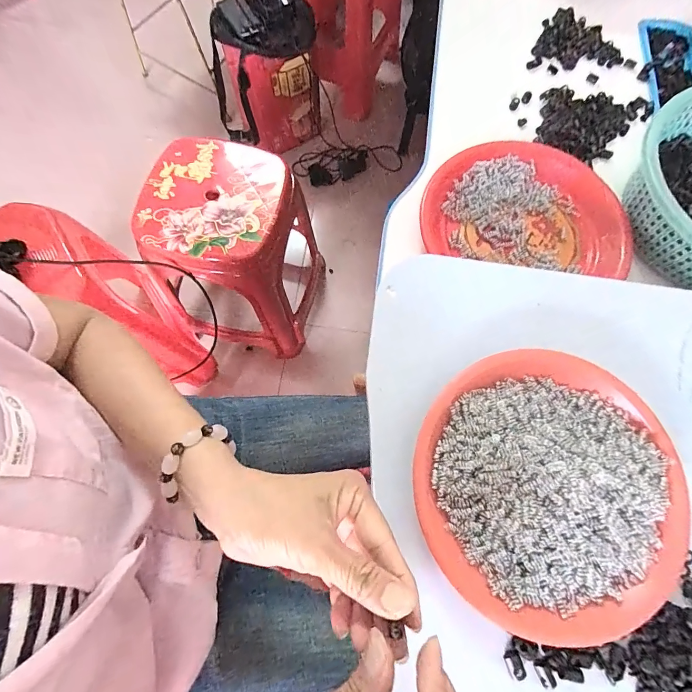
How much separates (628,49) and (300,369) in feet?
2.902

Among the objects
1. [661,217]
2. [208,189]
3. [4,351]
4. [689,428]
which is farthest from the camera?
[208,189]

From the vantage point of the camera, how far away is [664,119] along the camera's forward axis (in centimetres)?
38.1

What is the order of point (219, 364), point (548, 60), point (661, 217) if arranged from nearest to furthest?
point (661, 217) → point (548, 60) → point (219, 364)

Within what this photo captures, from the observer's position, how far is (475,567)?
27.4 centimetres

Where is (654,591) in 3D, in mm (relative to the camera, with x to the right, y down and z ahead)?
(213, 169, 268)

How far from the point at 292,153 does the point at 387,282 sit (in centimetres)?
99.6

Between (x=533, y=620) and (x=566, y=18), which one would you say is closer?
(x=533, y=620)

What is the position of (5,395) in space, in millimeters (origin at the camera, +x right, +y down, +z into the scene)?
(-189, 27, 211)

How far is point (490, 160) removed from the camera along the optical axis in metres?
0.449

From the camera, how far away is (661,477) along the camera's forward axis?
0.279 metres

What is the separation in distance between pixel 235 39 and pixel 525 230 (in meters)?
0.874

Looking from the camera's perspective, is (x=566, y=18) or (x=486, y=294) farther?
(x=566, y=18)

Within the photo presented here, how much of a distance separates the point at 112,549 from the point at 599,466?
1.119ft

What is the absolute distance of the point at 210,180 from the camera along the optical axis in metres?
0.690

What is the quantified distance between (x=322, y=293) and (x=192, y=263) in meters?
0.415

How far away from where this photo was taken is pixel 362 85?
1132 millimetres

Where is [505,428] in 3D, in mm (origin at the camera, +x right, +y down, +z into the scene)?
(121, 62, 289)

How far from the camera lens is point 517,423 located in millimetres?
292

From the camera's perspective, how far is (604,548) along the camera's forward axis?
27.0 centimetres

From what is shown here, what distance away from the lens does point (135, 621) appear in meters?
0.269

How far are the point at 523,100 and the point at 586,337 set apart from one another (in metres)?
0.349

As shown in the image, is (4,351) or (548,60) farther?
(548,60)
